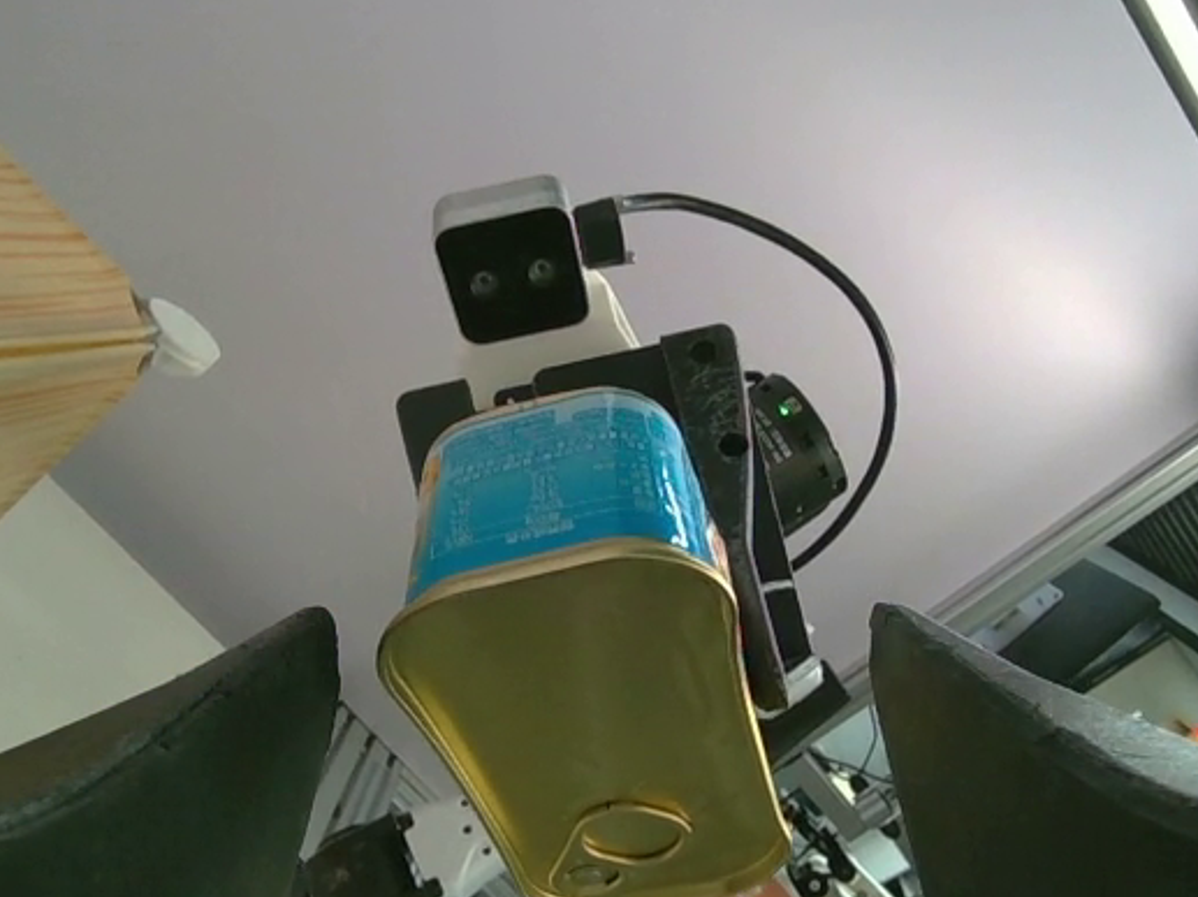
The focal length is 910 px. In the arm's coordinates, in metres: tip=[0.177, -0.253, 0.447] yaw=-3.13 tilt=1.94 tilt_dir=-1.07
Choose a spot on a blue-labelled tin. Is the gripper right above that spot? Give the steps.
Blue-labelled tin: pixel (585, 467)
Where the gripper would land: (600, 628)
Gap right in the picture ~ -0.022 m
Gap up in the picture ~ 0.002 m
Picture right, in the arm's axes = (cos(yaw), sin(yaw)) = (cos(-3.13), sin(-3.13)) = (-1.000, -0.012)
Picture up, in the arm's axes = (-sin(yaw), cos(yaw)) = (0.012, -1.000)
Move = gap right * picture right + gap up * picture up = -0.022 * (-1.000, -0.012) + 0.002 * (0.012, -1.000) = (0.022, -0.002) m
Target = tip + move = (0.177, -0.253) + (0.022, -0.002) = (0.199, -0.255) m
Length of the move = sqrt(0.022**2 + (-0.002)**2) = 0.022 m
Lined up (within 0.02 m)? 0.022 >= 0.02, so no
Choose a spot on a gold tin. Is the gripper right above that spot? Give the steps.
Gold tin: pixel (573, 677)
Where the gripper would land: (600, 628)
Gap right in the picture ~ 0.001 m
Gap up in the picture ~ -0.011 m
Picture right, in the arm's axes = (cos(yaw), sin(yaw)) = (cos(-3.13), sin(-3.13)) = (-1.000, -0.012)
Picture up, in the arm's axes = (-sin(yaw), cos(yaw)) = (0.012, -1.000)
Move = gap right * picture right + gap up * picture up = 0.001 * (-1.000, -0.012) + (-0.011) * (0.012, -1.000) = (-0.001, 0.011) m
Target = tip + move = (0.177, -0.253) + (-0.001, 0.011) = (0.176, -0.242) m
Length of the move = sqrt((-0.001)**2 + 0.011**2) = 0.011 m
Lined up (within 0.02 m)? 0.011 < 0.02, so yes
